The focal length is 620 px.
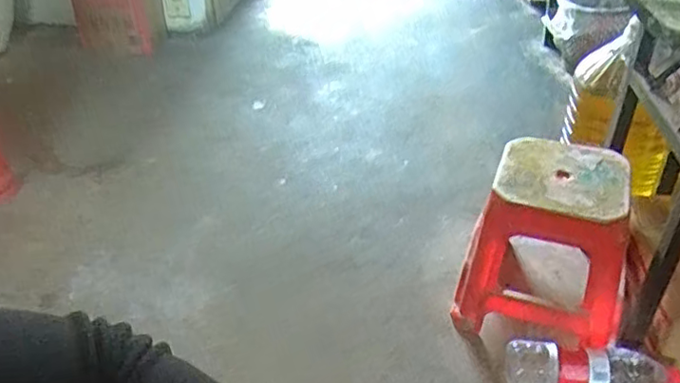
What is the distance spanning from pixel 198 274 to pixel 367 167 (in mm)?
629

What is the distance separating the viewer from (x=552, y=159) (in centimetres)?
129.5

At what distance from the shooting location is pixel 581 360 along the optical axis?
1.197 metres

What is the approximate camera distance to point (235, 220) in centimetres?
172.6

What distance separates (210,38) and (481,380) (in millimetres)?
1767

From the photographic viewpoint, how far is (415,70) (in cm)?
237.4

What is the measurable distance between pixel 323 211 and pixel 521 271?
536 millimetres

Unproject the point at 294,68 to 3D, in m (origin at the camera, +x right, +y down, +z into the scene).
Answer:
(-0.176, -0.477, 2.431)

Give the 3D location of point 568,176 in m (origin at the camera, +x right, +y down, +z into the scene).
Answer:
(0.456, -0.030, 1.247)

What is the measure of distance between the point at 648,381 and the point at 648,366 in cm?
3.2

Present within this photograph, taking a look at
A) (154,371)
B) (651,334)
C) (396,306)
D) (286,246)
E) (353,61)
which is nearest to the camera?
(154,371)

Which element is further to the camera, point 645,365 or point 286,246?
point 286,246

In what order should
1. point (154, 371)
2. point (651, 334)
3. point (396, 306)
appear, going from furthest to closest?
point (396, 306) → point (651, 334) → point (154, 371)

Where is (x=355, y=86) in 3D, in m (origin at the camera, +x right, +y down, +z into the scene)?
(0.056, -0.376, 2.245)

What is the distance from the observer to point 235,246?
160.9 centimetres

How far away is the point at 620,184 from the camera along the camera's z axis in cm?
121.4

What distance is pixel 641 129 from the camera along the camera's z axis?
1.437 metres

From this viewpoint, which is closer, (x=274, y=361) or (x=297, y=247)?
(x=274, y=361)

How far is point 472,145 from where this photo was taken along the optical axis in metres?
1.908

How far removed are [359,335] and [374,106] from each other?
97.5 centimetres

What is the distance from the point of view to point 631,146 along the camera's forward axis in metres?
1.445

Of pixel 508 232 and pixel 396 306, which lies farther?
pixel 396 306

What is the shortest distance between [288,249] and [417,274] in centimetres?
32.8
